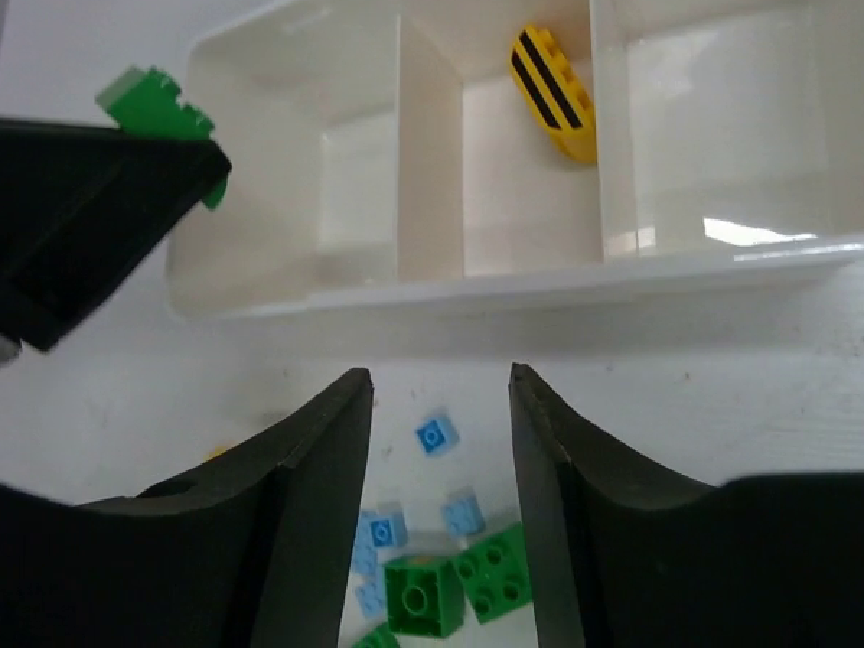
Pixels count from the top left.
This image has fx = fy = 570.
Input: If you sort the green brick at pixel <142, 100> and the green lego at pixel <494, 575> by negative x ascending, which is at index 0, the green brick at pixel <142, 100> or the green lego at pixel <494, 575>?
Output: the green lego
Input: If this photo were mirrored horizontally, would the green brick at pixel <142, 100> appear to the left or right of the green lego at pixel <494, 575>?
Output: right
